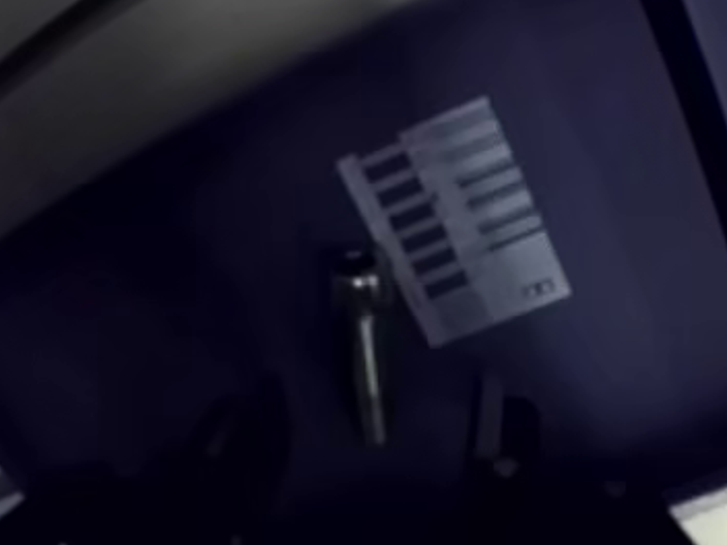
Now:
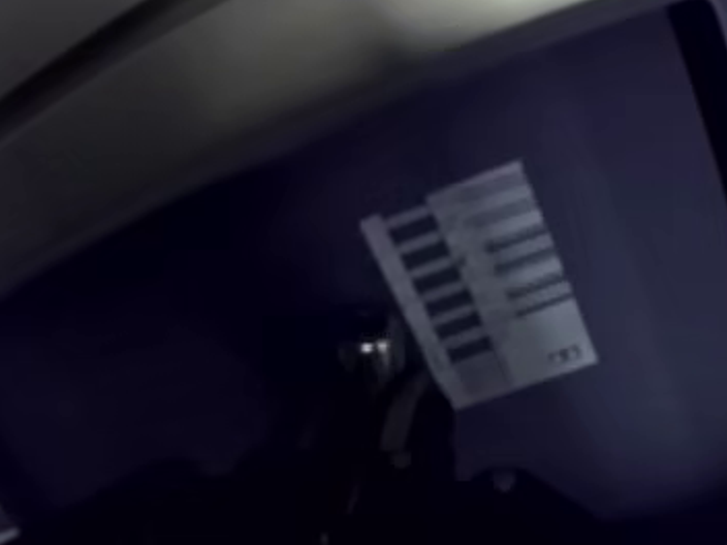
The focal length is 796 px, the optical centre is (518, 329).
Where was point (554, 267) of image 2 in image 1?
[523, 200]
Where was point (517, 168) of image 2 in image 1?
[484, 104]
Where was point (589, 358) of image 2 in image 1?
[562, 290]
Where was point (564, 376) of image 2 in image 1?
[539, 310]
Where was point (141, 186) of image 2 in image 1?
[129, 140]
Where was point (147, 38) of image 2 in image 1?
out of view
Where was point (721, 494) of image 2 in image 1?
[703, 429]
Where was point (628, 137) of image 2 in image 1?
[589, 70]
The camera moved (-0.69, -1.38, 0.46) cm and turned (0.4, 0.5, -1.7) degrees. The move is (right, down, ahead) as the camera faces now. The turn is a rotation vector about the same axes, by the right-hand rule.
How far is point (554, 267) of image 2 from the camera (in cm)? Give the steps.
In image 1: (523, 200)
Lens distortion: small
Corrected for the turn = (523, 200) rotated by (-0.4, -0.5, 1.7) degrees = (520, 206)
Disparity in y = 206 - 267 = -61 px
Pixels from centre = 206 - 329 = -123 px
Depth = (focal length * move down - pixels from centre * move ahead) / disparity = (796 * (-1.38) - (-123) * 0.46) / (-61) = (-1098.48 - (-56.58)) / (-61) = -1041.9 / (-61) = 17.1 cm
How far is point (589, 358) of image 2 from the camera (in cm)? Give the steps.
In image 1: (562, 290)
Lens distortion: small
Corrected for the turn = (562, 290) rotated by (-0.4, -0.5, 1.7) degrees = (556, 297)
Disparity in y = 297 - 358 = -61 px
Pixels from centre = 297 - 329 = -32 px
Depth = (focal length * move down - pixels from centre * move ahead) / disparity = (796 * (-1.38) - (-32) * 0.46) / (-61) = (-1098.48 - (-14.72)) / (-61) = -1083.76 / (-61) = 17.8 cm
